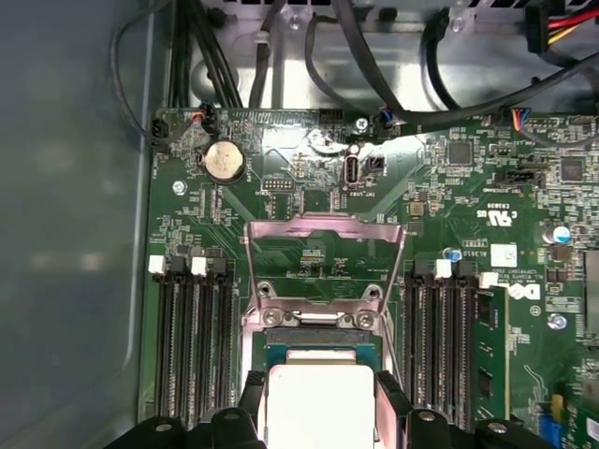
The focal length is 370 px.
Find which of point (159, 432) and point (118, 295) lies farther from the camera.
point (118, 295)
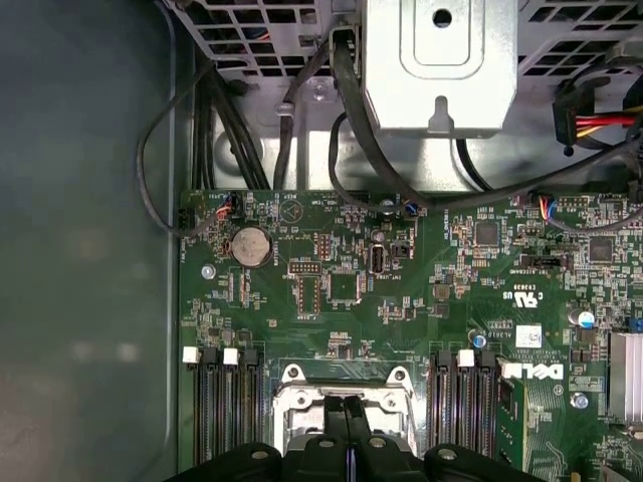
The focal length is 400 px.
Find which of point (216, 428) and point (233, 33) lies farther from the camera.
point (216, 428)
